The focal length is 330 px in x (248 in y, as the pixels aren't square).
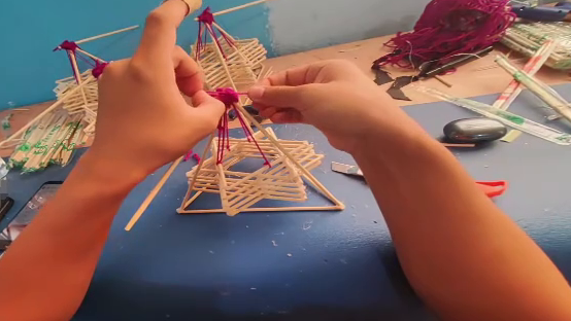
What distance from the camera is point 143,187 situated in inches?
16.67

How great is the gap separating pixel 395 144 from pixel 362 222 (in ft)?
0.448

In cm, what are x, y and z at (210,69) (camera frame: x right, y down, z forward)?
(-13.1, -20.4, 57.8)

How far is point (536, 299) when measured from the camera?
265 mm

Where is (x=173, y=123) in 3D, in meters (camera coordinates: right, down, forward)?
(-0.076, -0.033, 0.219)

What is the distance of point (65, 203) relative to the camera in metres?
0.212

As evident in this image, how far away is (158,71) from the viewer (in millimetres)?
209

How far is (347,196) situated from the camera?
394mm

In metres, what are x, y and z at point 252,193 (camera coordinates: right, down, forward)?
(-0.036, 0.046, 0.347)

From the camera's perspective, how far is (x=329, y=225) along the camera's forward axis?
1.166 ft

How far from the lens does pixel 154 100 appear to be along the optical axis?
0.209 metres

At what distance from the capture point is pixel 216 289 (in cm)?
32.1

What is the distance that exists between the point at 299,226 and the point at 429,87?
0.382 m

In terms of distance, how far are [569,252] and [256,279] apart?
0.277 meters

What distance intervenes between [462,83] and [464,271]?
43.0 centimetres

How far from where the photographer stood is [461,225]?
272mm
